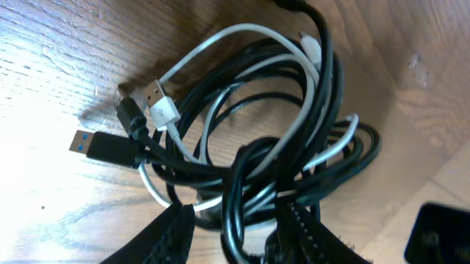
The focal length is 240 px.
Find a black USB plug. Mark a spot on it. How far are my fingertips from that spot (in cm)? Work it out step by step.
Where the fingertips would meet: at (234, 216), depth ≈ 9.5 cm
Black USB plug: at (108, 147), depth ≈ 11.8 cm
Forward = object depth − fingertip depth = 11.8 − 9.5 = 2.3 cm
Right of the fingertips ≈ -6.3 cm
Down from the fingertips ≈ -2.6 cm
Total distance = √(forward² + right² + down²) = √(2.3² + (-6.3)² + (-2.6)²) = 7.2 cm
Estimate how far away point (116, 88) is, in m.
0.14
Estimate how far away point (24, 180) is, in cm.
13.9
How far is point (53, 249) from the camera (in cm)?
17.5
